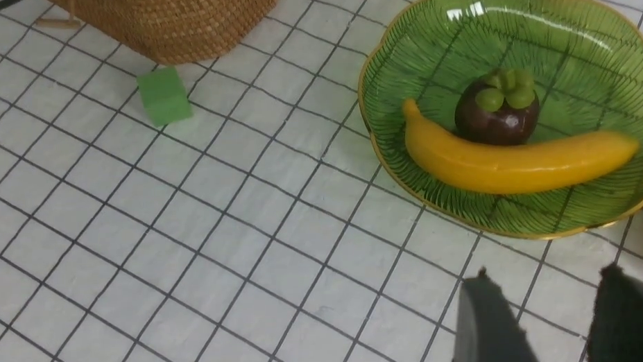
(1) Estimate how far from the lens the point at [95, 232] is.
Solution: Seen from the camera, the point at [95, 232] lies at a depth of 517 mm.
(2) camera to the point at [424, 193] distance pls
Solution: Seen from the camera, the point at [424, 193] lies at a depth of 510 mm.
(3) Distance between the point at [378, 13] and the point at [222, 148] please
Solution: The point at [378, 13] and the point at [222, 148] sit about 205 mm from each other.
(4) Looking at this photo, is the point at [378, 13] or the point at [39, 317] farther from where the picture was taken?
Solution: Of the point at [378, 13] and the point at [39, 317], the more distant from the viewpoint is the point at [378, 13].
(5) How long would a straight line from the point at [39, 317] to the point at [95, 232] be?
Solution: The estimated distance from the point at [95, 232] to the point at [39, 317] is 78 mm.
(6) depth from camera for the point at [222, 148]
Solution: From the look of it, the point at [222, 148] is 549 mm from the camera.
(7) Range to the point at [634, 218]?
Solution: In this image, the depth of the point at [634, 218] is roughly 498 mm.
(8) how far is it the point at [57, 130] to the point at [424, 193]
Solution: The distance from the point at [57, 130] to the point at [424, 193] is 333 mm.
